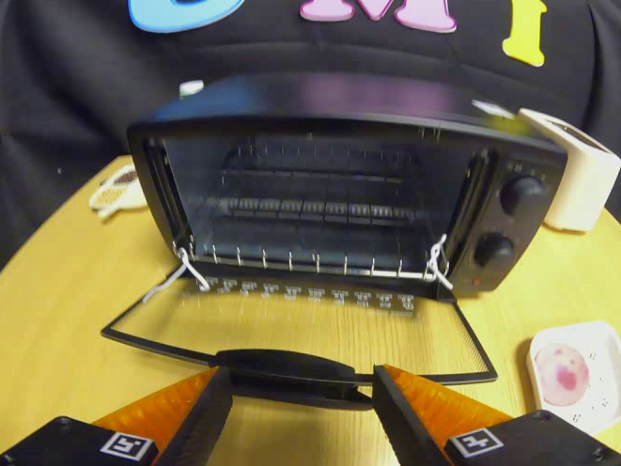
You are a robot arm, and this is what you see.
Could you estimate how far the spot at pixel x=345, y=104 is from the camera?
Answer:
about 20.2 centimetres
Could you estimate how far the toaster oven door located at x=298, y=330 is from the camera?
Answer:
about 26.8 centimetres
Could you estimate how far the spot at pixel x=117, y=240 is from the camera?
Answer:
about 38.4 centimetres
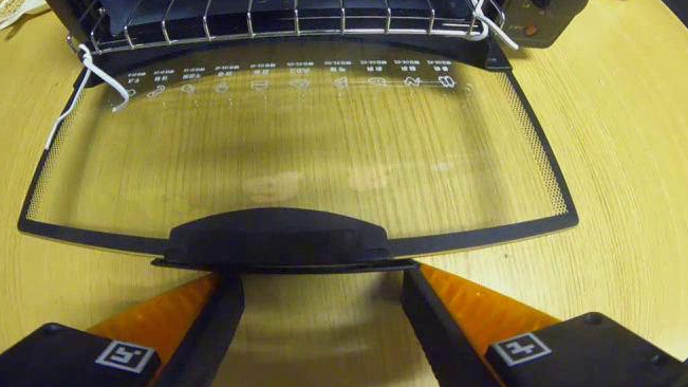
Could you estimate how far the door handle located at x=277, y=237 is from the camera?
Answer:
about 15.9 centimetres
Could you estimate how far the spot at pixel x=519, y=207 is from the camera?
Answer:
about 18.5 centimetres
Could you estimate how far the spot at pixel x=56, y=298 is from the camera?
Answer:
about 14.5 centimetres
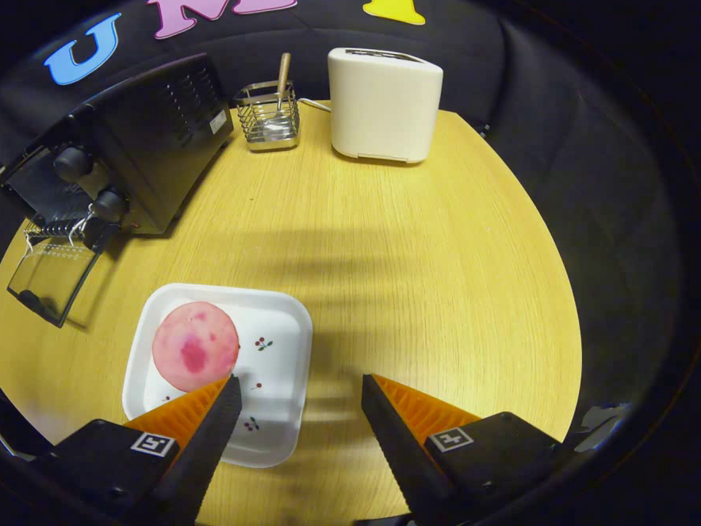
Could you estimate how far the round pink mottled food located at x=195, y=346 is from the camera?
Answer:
about 17.8 centimetres
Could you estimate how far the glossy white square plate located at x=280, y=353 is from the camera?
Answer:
about 18.3 centimetres
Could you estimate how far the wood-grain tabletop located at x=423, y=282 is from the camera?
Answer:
about 22.5 centimetres
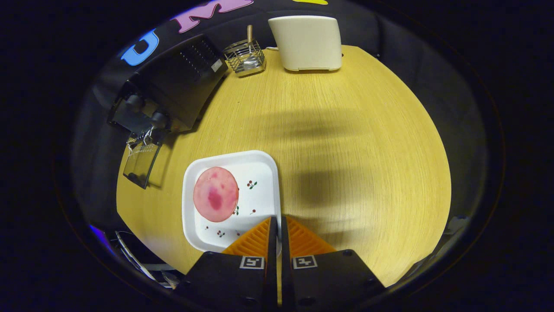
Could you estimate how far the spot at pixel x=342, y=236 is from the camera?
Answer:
about 13.3 centimetres
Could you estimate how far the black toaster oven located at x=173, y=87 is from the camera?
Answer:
about 15.5 centimetres
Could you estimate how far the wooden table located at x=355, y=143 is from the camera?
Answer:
about 17.1 centimetres
